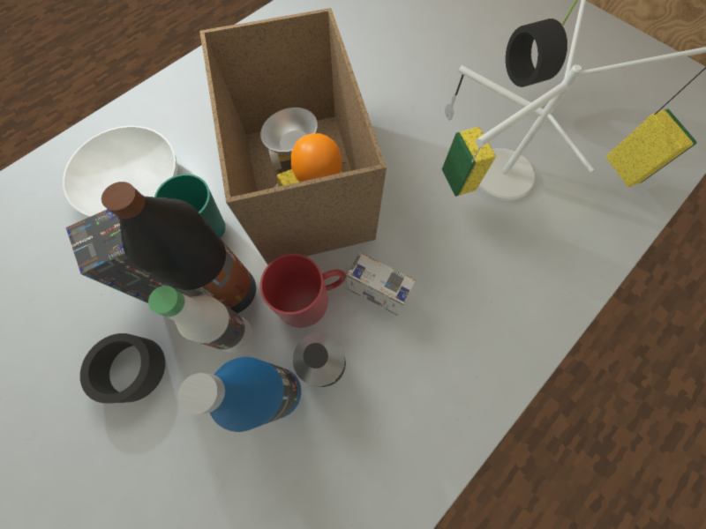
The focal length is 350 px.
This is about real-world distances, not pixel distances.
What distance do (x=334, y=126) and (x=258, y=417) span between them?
582mm

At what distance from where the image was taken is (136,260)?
1.208ft

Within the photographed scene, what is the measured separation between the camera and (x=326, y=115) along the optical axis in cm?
72.4

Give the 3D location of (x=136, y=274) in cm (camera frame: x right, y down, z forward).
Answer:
(-29.0, 1.4, 46.6)

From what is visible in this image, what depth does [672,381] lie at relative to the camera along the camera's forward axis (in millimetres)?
1206

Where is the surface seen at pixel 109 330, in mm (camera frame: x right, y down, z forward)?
(-407, 110, 582)

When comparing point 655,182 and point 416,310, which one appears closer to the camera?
point 416,310

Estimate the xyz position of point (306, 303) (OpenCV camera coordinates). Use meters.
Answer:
(-0.079, 0.067, 0.594)

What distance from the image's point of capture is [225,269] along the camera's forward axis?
1.524 ft

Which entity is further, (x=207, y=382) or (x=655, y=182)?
(x=655, y=182)

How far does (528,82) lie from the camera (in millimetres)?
620

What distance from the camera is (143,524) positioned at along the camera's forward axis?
489 mm

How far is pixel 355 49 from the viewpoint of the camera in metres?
0.805

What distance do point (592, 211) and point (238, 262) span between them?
2.131ft

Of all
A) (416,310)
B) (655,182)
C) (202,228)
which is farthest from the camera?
(655,182)

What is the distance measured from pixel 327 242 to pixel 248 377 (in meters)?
0.299

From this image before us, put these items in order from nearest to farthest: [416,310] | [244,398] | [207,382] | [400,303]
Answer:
[207,382]
[244,398]
[400,303]
[416,310]

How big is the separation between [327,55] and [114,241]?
449 mm

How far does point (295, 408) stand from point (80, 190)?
1.806ft

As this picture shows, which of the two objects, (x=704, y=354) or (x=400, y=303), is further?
(x=704, y=354)

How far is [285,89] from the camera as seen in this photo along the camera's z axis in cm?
64.1

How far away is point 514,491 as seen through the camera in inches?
42.99

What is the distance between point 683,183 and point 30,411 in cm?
121.9
